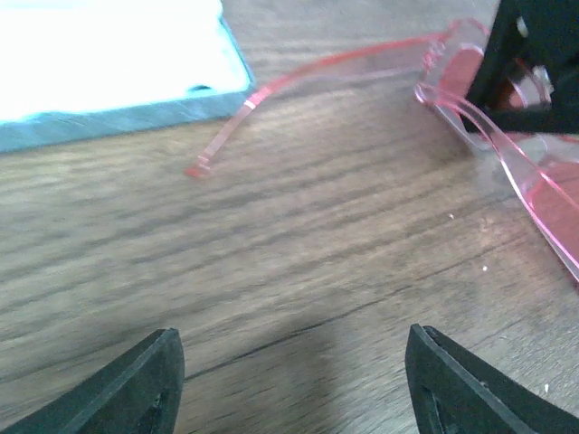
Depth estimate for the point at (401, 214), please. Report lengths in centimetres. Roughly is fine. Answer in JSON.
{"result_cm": 16}

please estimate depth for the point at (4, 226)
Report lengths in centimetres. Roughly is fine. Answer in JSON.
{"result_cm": 13}

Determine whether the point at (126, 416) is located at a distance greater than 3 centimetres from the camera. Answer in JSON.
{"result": true}

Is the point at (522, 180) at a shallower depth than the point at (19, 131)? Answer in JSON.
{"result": false}

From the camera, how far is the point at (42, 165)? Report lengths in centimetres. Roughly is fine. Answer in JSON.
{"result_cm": 15}

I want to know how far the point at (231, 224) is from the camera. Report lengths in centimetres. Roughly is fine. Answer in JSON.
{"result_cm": 15}

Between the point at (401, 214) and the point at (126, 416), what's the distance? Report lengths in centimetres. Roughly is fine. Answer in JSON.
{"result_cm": 13}

